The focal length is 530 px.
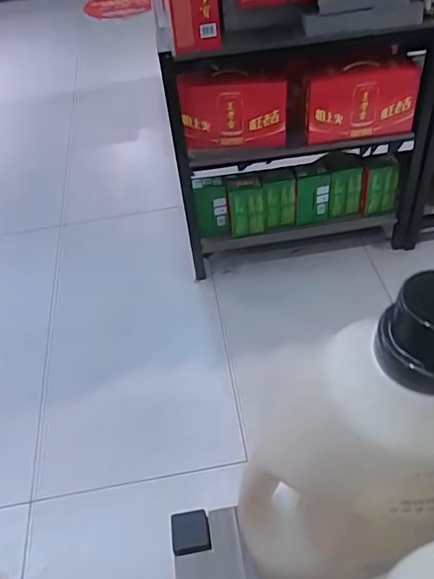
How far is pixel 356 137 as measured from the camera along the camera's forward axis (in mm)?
1549

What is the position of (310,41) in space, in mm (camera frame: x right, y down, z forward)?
(237, -630, 1327)

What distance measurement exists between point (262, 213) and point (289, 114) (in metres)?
0.361

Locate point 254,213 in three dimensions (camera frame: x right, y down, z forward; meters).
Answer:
(0.123, -0.253, 1.752)

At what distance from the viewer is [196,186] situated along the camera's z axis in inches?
67.32

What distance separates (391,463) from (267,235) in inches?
61.37

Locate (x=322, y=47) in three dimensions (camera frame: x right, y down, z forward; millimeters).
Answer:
(273, -624, 1350)

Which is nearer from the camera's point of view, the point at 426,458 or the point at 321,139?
the point at 426,458

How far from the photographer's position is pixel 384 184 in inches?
68.02

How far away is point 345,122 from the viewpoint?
1512mm

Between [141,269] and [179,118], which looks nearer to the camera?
[179,118]

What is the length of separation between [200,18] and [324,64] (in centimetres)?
35.0

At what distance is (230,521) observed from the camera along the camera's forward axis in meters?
0.569

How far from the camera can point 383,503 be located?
35.0 cm

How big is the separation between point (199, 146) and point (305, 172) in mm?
343

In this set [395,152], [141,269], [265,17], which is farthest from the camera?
[141,269]

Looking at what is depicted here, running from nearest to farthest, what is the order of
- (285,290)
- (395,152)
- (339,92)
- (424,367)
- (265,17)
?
(424,367) → (265,17) → (339,92) → (395,152) → (285,290)

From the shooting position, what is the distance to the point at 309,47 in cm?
134.4

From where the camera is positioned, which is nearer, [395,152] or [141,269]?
[395,152]

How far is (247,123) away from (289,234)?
0.465 metres

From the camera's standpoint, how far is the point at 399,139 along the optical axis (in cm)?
156.9

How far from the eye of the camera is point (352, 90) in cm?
144.8

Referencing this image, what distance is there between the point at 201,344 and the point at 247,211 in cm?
49.5
